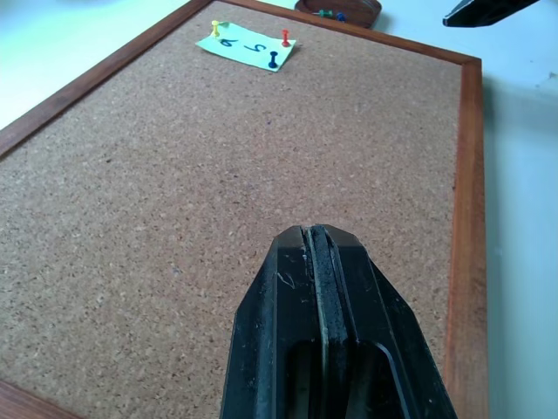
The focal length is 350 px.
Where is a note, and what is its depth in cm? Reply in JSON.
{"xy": [239, 44], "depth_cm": 30.6}
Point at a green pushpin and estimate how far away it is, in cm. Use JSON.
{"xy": [324, 13], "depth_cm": 35.0}
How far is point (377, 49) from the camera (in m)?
0.323
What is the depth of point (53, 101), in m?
0.235
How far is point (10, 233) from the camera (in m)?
0.170
